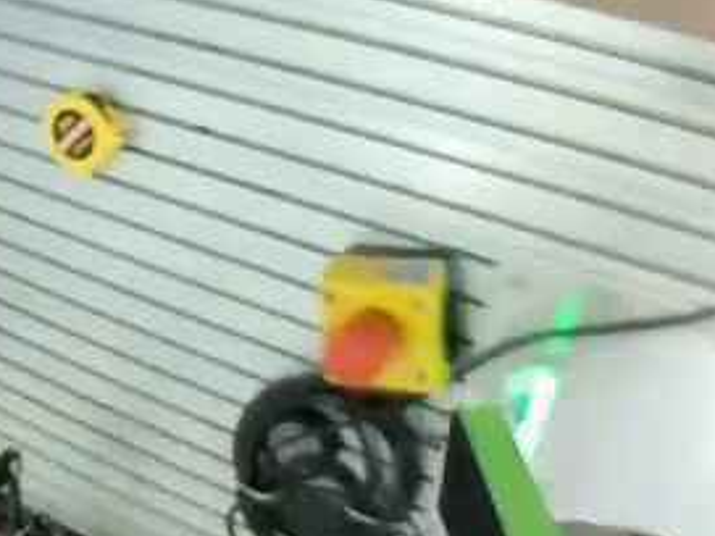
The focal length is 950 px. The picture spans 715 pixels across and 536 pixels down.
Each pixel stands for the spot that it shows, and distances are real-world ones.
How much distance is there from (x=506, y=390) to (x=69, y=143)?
351 mm

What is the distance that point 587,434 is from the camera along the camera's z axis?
1.931 ft

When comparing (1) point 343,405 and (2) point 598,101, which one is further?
(1) point 343,405

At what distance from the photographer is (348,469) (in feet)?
2.267

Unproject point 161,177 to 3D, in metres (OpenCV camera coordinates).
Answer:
(-0.140, -0.065, 0.678)

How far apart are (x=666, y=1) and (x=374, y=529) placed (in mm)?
453

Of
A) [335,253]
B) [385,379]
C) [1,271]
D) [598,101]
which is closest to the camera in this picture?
[598,101]

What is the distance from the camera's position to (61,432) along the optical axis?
0.833 meters

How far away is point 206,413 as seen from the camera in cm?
75.7

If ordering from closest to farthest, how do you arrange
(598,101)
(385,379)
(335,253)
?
(598,101) → (385,379) → (335,253)

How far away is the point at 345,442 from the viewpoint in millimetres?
695

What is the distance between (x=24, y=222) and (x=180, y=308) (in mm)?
153

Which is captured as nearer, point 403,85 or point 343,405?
point 403,85

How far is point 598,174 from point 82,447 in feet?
1.711

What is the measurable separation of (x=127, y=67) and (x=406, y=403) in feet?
1.004

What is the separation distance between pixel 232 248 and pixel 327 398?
0.126 metres

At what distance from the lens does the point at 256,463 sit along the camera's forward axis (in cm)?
70.9

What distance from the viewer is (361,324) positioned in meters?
0.568

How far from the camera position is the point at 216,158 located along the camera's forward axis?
653mm

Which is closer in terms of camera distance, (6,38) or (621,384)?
(621,384)

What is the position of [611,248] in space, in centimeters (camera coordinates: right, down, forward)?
(15.7, -1.0, 57.7)

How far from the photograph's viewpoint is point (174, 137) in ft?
2.159

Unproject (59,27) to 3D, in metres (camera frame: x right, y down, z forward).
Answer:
(-0.214, -0.174, 0.655)
